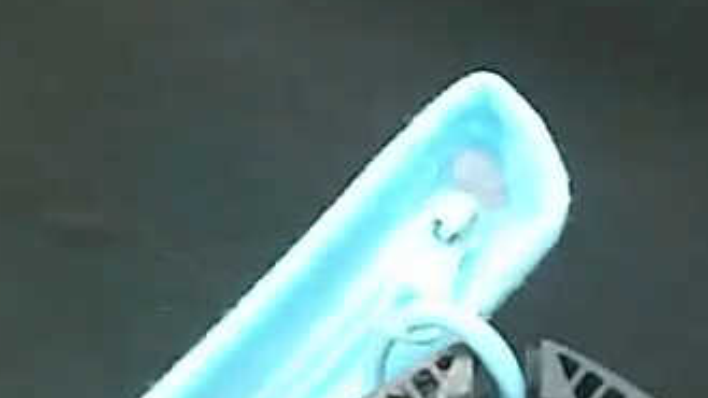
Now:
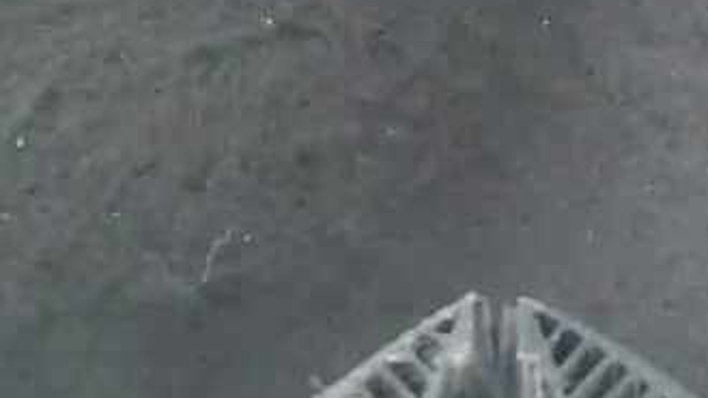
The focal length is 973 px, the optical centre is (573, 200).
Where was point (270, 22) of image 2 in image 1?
out of view
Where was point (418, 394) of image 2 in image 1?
on the gripper
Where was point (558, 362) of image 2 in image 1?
on the gripper
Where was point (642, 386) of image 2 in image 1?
on the gripper
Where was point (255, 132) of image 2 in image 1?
out of view
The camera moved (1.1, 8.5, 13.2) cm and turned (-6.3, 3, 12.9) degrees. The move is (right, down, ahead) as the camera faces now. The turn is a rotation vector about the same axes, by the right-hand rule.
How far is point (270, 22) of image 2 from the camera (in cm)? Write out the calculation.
In image 1: out of view, so can't triangulate
Estimated depth ≈ 20.9 cm
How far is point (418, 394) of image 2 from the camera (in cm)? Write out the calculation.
In image 1: it moves with the camera, so can't triangulate
Estimated depth ≈ 10.9 cm
